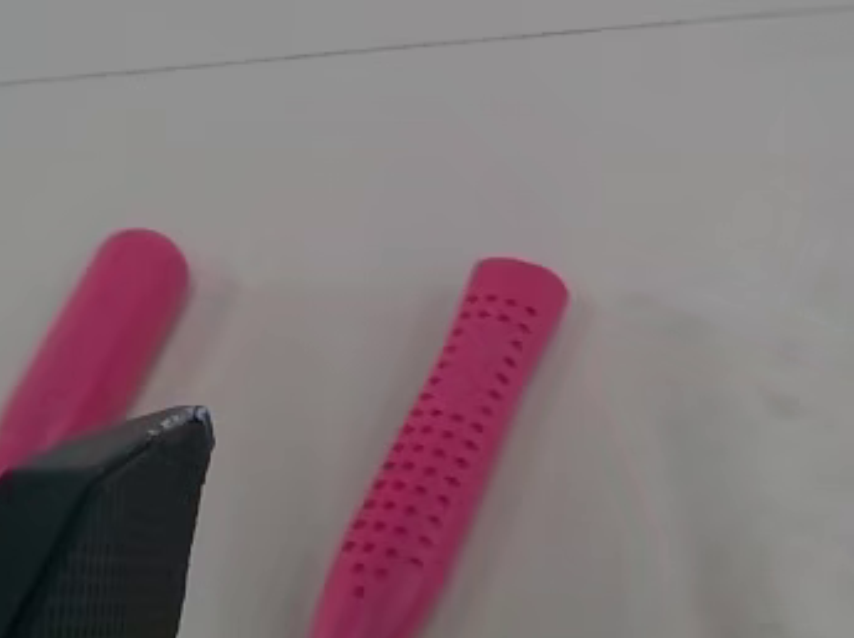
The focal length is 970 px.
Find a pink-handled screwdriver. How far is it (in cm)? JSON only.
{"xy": [412, 520], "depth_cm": 18.4}
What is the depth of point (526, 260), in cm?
24.2
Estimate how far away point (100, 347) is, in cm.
21.6
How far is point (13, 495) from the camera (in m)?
0.071
